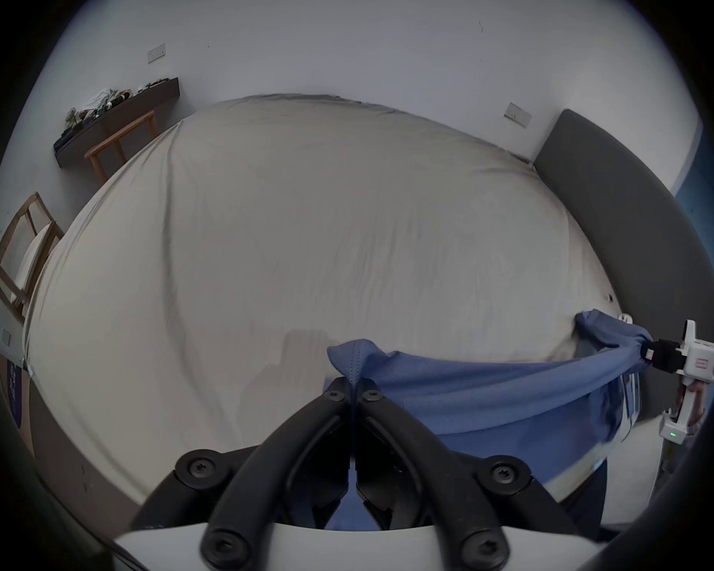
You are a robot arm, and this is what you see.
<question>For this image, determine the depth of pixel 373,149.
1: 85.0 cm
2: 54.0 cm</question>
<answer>2</answer>
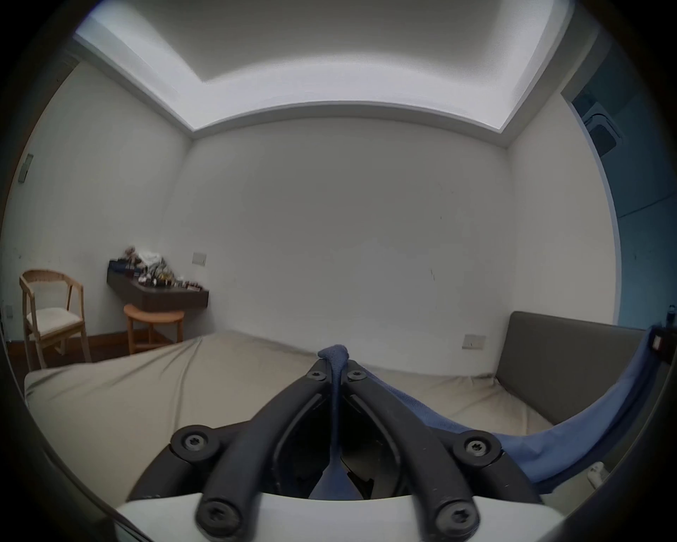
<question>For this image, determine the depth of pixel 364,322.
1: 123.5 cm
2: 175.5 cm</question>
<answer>1</answer>
